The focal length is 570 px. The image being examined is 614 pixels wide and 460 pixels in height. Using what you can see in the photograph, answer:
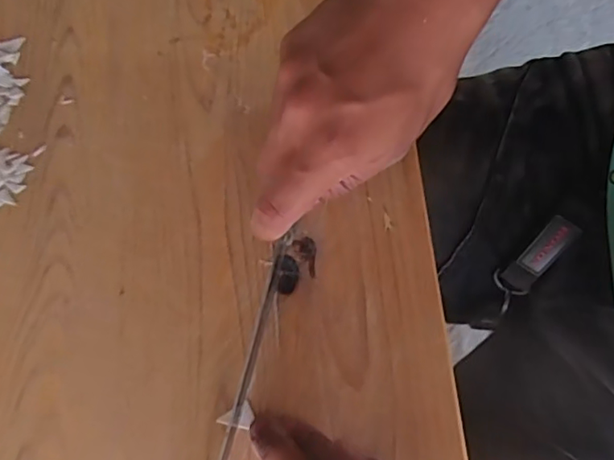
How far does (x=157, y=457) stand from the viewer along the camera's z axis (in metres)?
0.30

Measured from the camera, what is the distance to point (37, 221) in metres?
0.34

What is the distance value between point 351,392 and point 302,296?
60mm

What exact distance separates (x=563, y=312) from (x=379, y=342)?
7.31 inches

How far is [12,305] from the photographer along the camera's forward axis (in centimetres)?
32.3

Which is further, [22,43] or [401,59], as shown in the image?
[22,43]

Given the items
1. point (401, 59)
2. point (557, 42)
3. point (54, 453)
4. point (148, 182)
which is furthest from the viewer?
point (557, 42)

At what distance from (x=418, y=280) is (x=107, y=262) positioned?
17.9 centimetres

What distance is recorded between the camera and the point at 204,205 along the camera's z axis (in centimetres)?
34.3

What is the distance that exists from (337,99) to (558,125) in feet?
0.75

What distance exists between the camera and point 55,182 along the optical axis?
346 mm

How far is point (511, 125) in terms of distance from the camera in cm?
42.0

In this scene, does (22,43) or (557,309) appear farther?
(557,309)

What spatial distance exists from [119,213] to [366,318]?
15.7 cm

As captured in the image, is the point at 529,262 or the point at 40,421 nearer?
the point at 40,421

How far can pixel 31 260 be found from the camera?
0.33 metres

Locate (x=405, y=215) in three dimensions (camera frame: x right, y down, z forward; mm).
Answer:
(61, -9, 347)

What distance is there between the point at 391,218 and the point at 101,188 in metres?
0.17

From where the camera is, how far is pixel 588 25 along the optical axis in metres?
1.25

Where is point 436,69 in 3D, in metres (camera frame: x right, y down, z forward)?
(0.065, -0.081, 0.279)

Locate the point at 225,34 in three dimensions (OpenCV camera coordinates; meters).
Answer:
(-0.055, -0.133, 0.383)

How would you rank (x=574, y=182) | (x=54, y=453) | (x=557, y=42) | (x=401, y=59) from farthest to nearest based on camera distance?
(x=557, y=42) → (x=574, y=182) → (x=54, y=453) → (x=401, y=59)

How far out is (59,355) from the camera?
31.3cm
